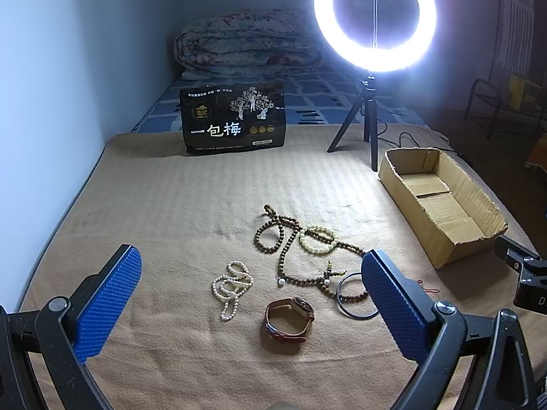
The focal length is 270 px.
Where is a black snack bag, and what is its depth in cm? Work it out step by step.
Location: (233, 119)
Edge pixels: (181, 122), (285, 114)
Apparent size = √((285 - 181)² + (122 - 114)²) = 104 px
Physical size ≈ 24.0 cm
Distance from the camera = focal length · physical size / apparent size = 270 · 24.0 / 104 = 62.3 cm
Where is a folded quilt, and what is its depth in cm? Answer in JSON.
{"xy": [248, 43], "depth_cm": 115.7}
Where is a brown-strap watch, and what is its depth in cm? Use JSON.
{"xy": [289, 321], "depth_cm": 29.3}
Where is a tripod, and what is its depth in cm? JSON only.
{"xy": [374, 8], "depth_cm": 40.2}
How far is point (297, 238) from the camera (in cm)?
40.6
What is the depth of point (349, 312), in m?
0.290
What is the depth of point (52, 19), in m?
0.375
